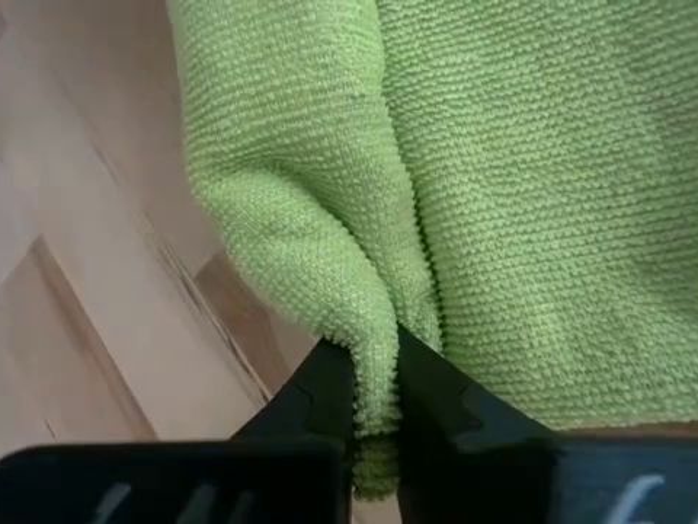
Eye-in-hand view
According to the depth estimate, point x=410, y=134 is 0.110 metres from the camera.
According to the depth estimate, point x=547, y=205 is 0.105 metres from the camera.
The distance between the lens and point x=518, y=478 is 0.042 metres.
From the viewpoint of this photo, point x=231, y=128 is 0.101 metres away.
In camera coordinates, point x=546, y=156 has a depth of 0.105 metres.
